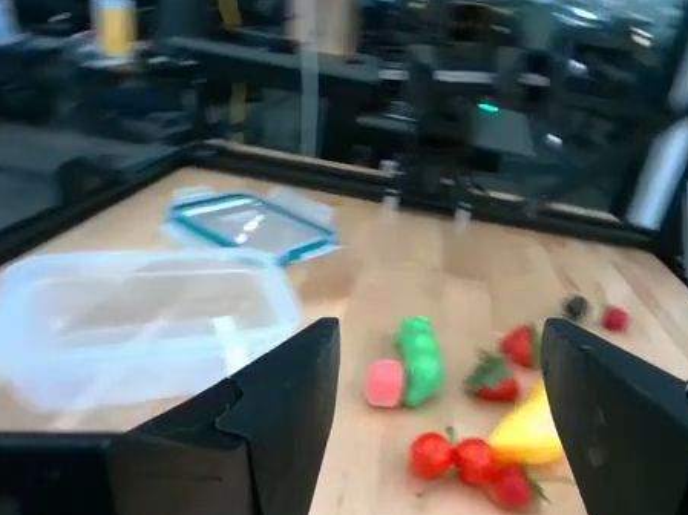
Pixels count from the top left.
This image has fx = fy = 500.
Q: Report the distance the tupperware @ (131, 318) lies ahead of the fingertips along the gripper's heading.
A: Approximately 236 millimetres.
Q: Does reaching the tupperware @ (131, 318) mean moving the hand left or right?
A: Left.
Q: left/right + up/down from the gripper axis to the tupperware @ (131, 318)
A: Left: 211 millimetres, down: 118 millimetres.
